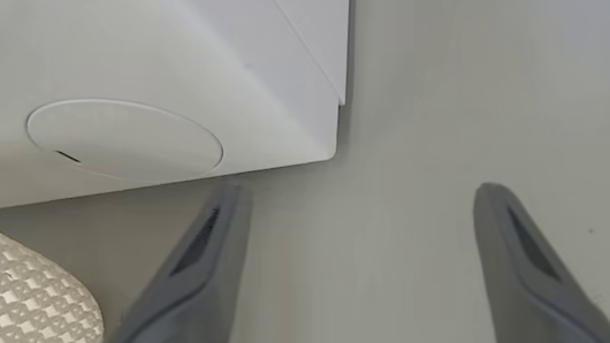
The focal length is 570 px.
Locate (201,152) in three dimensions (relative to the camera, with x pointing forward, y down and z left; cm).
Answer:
(34.0, -1.2, 6.0)

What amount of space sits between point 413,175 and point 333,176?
53mm

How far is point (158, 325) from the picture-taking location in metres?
0.075

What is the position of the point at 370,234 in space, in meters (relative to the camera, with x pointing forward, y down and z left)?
(0.335, 0.036, -0.039)

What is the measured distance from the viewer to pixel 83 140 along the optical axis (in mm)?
331

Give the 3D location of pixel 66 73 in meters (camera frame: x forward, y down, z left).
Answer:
(0.263, -0.046, 0.109)

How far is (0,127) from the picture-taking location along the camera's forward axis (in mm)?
321

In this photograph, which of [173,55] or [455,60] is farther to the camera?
[455,60]

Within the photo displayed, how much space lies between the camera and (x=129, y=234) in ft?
1.368

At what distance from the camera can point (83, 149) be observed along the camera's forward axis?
13.55 inches

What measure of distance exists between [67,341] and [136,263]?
0.229ft

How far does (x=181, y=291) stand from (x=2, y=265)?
0.277 metres

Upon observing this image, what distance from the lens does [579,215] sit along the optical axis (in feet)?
0.946

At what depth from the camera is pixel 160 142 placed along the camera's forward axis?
1.083ft

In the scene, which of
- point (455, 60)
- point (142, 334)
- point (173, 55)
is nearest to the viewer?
point (142, 334)

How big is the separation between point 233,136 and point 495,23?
0.183 metres

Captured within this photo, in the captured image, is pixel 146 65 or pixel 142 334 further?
pixel 146 65

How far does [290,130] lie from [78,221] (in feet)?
0.712

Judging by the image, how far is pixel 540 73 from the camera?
325 millimetres

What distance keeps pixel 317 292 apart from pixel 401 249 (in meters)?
0.055

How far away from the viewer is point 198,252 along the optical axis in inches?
3.51

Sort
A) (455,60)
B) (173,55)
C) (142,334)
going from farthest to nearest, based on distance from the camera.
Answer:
1. (455,60)
2. (173,55)
3. (142,334)
